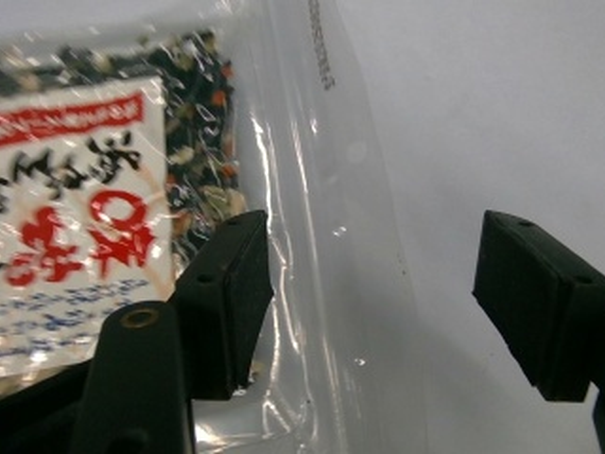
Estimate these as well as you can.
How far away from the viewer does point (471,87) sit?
Estimated at 0.166 m.
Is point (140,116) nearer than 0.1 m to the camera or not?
No.
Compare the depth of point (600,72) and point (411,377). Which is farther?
I think point (600,72).
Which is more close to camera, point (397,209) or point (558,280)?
point (558,280)
